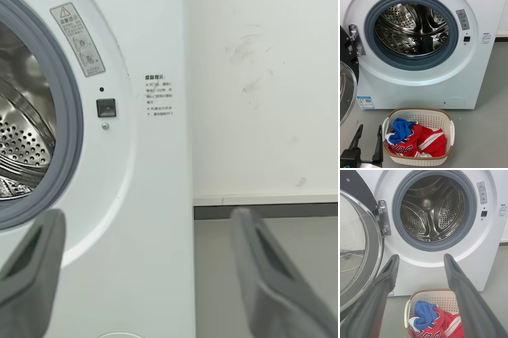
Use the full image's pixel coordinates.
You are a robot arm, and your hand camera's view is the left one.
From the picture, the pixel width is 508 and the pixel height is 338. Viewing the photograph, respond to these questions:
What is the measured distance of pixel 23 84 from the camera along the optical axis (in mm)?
887

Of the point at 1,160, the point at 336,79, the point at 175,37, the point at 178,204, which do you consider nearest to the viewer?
the point at 175,37

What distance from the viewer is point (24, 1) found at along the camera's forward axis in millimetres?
469

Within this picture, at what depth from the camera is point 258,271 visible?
0.090 metres

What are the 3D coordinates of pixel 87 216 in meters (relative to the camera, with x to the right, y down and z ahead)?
(-0.110, 0.063, 0.563)

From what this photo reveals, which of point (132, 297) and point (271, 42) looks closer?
point (132, 297)

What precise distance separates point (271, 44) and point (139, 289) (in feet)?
2.290

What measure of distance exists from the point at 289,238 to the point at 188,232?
628 mm

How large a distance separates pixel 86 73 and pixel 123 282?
287 mm

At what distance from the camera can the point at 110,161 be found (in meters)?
0.532

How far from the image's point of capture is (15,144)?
3.000ft

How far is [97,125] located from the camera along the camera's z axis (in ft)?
1.696

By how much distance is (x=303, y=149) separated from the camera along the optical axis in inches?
44.26

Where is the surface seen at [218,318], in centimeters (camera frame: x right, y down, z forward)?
(10.0, 30.2, 85.0)

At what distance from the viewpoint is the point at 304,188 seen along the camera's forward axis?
3.824ft

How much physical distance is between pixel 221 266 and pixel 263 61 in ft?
1.643

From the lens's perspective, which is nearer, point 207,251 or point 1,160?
point 1,160

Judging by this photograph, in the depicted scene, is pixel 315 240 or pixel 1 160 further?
pixel 315 240

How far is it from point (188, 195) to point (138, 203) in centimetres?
6.4

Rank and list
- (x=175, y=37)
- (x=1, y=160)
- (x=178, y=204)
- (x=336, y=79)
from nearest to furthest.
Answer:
1. (x=175, y=37)
2. (x=178, y=204)
3. (x=1, y=160)
4. (x=336, y=79)

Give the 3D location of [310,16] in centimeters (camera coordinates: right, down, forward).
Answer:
(31.9, -34.4, 100.4)

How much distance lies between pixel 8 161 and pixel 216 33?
0.564m

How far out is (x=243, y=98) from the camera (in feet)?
3.554
